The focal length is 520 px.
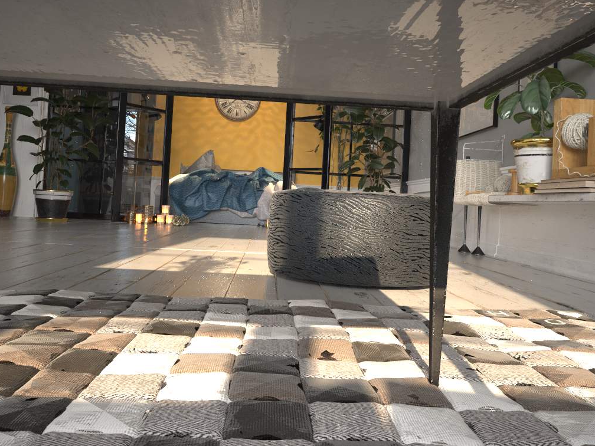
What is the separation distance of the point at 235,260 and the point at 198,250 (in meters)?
0.47

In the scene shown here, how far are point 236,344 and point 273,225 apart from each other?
1.05 m

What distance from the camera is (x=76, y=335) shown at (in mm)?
993

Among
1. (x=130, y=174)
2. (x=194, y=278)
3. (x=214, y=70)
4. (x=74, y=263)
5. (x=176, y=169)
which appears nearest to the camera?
(x=214, y=70)

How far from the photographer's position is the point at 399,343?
1074mm

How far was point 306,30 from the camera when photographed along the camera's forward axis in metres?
0.49

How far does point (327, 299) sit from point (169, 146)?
4.44 metres

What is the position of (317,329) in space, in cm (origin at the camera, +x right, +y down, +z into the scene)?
(4, 23, 113)

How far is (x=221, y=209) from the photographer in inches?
242

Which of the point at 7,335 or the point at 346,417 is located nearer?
the point at 346,417

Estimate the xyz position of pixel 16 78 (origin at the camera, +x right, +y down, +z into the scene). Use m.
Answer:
(-0.42, -0.22, 0.77)

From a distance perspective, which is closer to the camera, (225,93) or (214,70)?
(214,70)

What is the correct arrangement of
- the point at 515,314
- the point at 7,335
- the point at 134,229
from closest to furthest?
1. the point at 7,335
2. the point at 515,314
3. the point at 134,229

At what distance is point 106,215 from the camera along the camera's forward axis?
18.6 feet

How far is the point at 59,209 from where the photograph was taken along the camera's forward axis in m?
4.94

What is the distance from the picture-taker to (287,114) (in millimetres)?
5741

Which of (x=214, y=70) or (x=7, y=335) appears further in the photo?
(x=7, y=335)

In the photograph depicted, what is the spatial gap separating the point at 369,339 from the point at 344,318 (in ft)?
0.67

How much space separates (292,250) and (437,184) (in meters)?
1.15

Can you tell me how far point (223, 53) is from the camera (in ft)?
1.92

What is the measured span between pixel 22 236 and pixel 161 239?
83cm

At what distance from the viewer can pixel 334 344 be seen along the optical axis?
1.02m

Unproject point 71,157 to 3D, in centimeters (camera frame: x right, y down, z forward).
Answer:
(-246, -72, 564)
